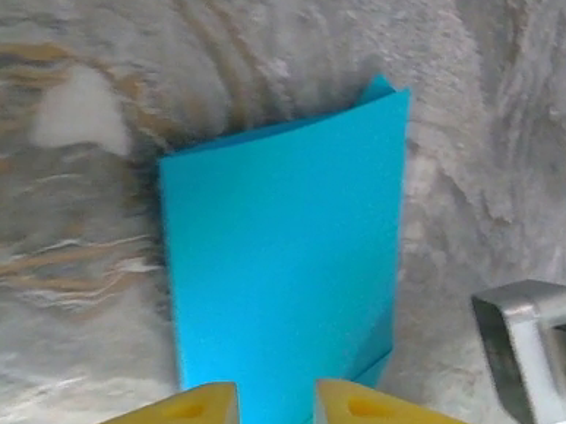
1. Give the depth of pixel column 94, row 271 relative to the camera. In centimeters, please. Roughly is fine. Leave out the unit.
13
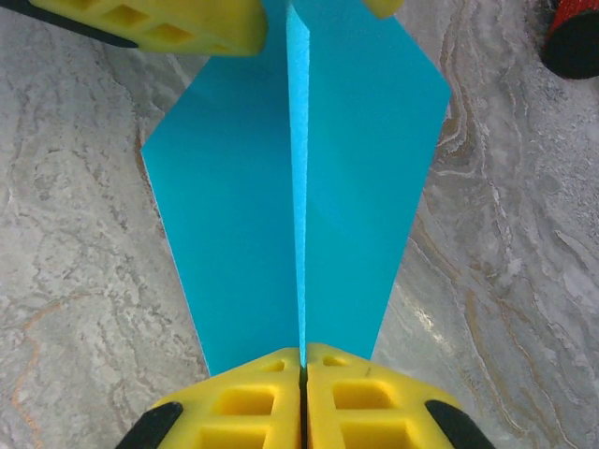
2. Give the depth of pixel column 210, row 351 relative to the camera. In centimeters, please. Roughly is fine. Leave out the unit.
11
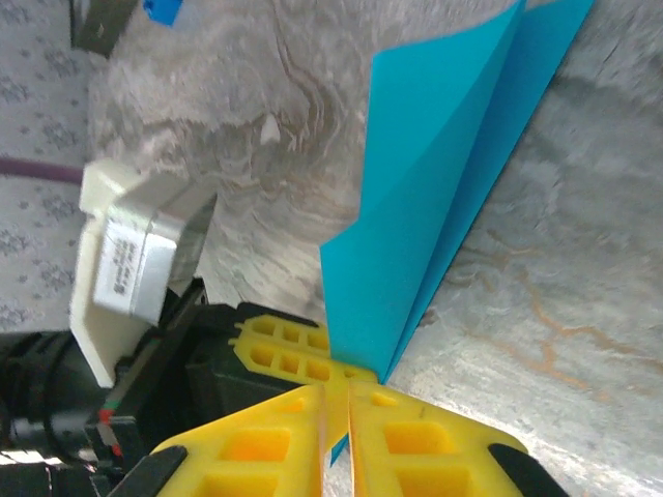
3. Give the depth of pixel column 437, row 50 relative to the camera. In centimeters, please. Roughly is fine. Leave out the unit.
15
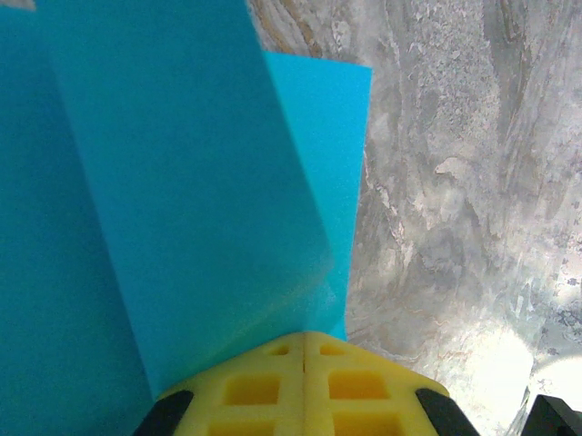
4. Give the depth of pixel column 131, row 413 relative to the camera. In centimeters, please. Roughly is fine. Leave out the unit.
6
